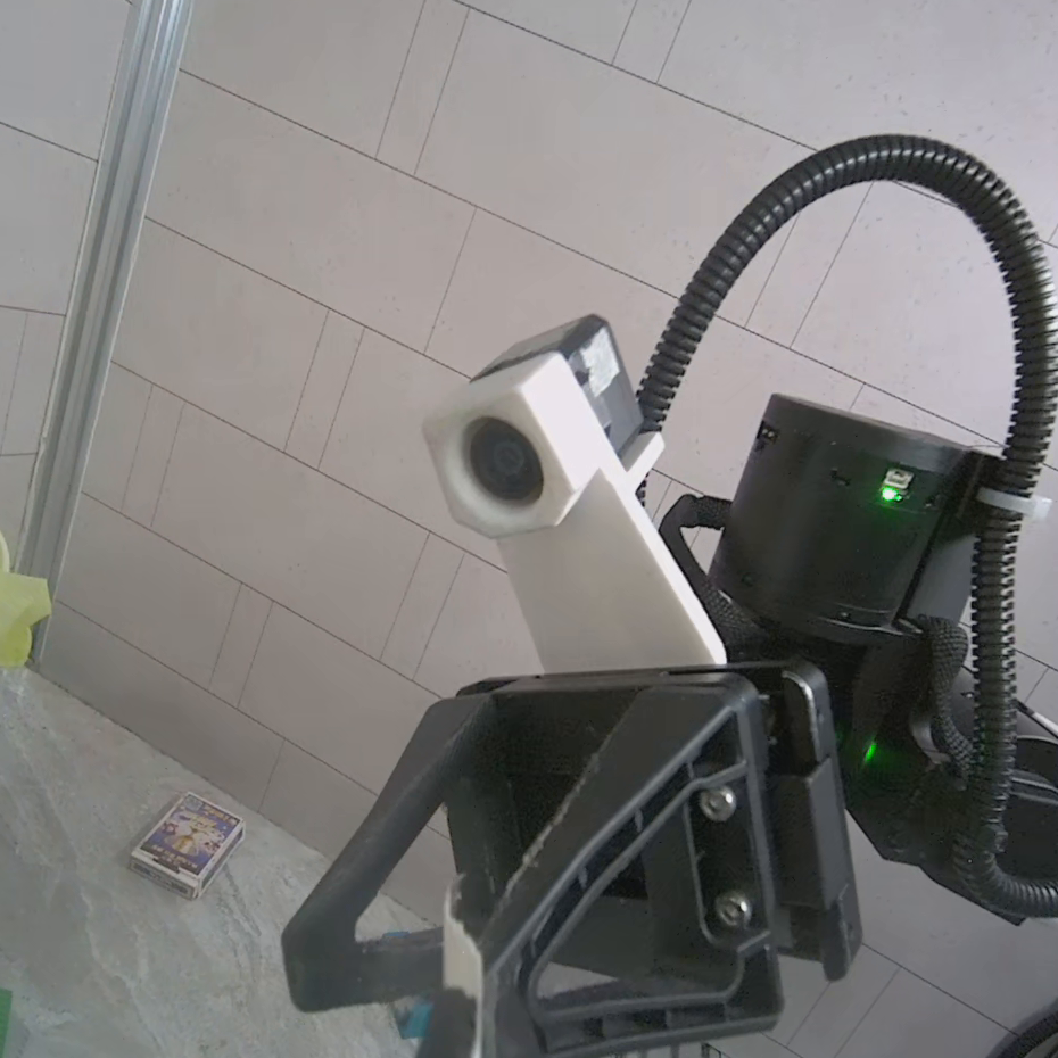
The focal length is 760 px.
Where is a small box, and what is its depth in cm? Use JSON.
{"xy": [192, 836], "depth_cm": 64.9}
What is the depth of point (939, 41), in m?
0.513
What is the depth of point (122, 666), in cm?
81.4
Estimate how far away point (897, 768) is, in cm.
24.0
